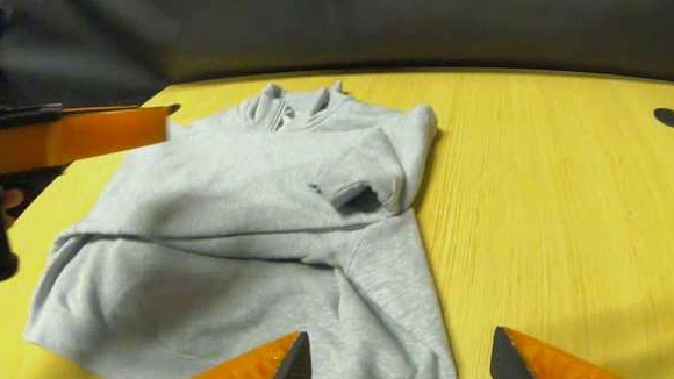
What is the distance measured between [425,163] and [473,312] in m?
0.169

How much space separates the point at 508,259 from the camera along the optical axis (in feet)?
0.853

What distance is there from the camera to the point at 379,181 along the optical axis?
0.907 feet

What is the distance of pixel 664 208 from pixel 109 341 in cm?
53.0

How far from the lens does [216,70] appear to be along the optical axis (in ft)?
2.162

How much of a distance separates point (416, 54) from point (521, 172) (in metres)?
0.304

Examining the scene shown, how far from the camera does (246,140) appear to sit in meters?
0.432

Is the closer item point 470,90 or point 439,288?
point 439,288

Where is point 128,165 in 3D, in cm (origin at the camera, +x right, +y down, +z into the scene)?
(-26.7, -3.2, 41.9)

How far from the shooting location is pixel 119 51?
671 mm

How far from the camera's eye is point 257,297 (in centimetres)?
27.7

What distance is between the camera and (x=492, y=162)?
35.2 centimetres

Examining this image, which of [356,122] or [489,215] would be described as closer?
[489,215]

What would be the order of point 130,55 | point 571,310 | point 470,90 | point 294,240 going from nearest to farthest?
point 571,310
point 294,240
point 470,90
point 130,55

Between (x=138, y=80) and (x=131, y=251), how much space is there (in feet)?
1.827

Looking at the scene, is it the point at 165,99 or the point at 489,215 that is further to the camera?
the point at 165,99

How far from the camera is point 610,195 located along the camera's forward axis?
277 mm

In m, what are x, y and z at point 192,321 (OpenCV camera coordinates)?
(-0.121, 0.120, 0.271)

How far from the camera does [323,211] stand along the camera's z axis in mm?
304

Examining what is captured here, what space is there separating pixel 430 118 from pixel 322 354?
0.927ft

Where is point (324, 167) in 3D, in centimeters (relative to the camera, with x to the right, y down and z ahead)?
(-1.1, -2.2, 33.6)

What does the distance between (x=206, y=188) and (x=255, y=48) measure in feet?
1.193

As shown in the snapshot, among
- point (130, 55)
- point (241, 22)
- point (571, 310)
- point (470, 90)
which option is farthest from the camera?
point (130, 55)
